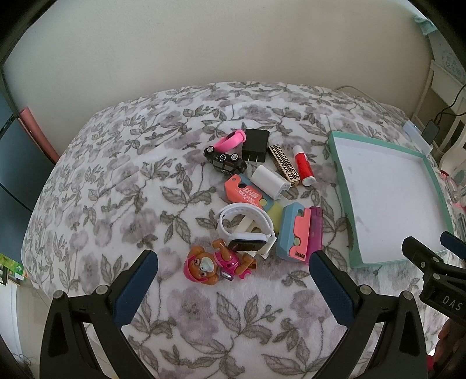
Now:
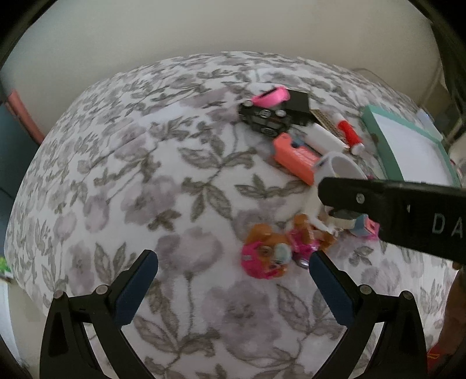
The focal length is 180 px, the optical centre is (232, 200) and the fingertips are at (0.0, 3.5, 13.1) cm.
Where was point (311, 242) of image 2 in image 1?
[230, 259]
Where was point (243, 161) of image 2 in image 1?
[204, 199]
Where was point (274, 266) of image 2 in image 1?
[202, 274]
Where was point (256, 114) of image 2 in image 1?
[216, 158]
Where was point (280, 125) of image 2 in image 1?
[234, 168]
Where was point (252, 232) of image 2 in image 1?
[191, 250]
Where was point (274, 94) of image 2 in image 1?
[233, 137]
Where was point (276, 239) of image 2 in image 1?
[204, 255]
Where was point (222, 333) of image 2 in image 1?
[178, 322]
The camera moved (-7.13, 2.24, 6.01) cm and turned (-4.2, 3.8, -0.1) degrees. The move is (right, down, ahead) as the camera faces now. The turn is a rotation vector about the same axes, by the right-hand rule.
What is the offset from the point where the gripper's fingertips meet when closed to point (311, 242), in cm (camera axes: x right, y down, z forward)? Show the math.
In image 1: (230, 259)
Lens distortion: too large to triangulate
Estimated depth ≈ 12.6 cm
Right of the camera ≈ 6.1 cm
Down from the camera ≈ 3.2 cm
From the fingertips = (right, down, depth) − fingertips = (6.1, 3.2, 12.6) − (0.0, 3.5, 13.1) = (6.1, -0.3, -0.5) cm
Between the fingers? no
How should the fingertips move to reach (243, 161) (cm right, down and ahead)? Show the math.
In image 1: (204, 199)
Lens distortion: small
Corrected for the turn = (204, 199) rotated by (4.2, -3.8, 0.1) degrees = (192, 186)
Parallax in x = 192 − 243 = -51 px
Pixels from centre = 192 − 232 = -40 px
Depth = (focal length × move right − pixels from centre × move ahead) ÷ parallax = (180 × (-7.13) − (-40) × 6.01) ÷ (-51) = (-1283.4 − (-240.4)) ÷ (-51) = -1043 ÷ (-51) = 20.5 cm
Right of the camera = (x − centre x) × depth ÷ focal length = (243 − 232) × 20.5 ÷ 180 = 1.3 cm
Down from the camera = (y − centre y) × depth ÷ focal length = (161 − 200) × 20.5 ÷ 180 = -4.4 cm
From the fingertips = (right, down, depth) − fingertips = (1.3, -4.4, 20.5) − (0.0, 3.5, 13.1) = (1.3, -7.9, 7.4) cm
Between the fingers? no
